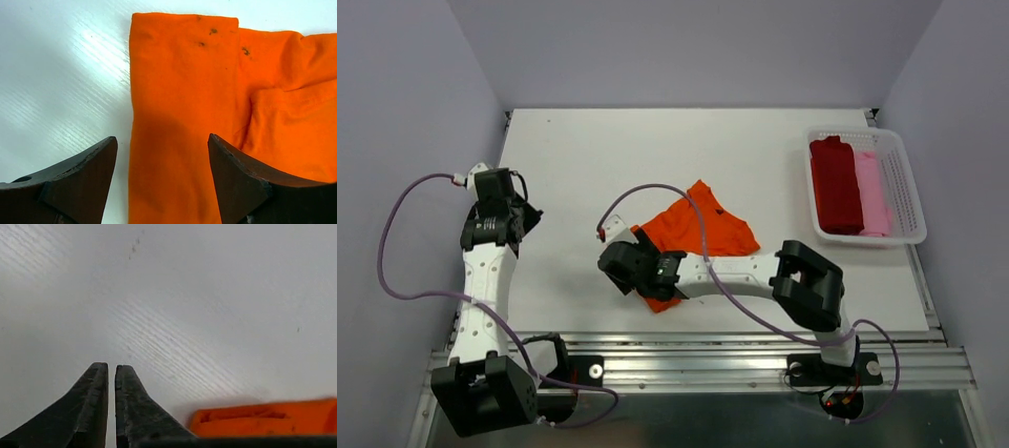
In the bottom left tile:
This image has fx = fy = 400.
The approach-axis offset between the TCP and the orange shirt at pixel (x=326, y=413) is 0.101 metres.
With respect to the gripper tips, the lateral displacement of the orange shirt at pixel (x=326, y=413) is 0.209 metres right.
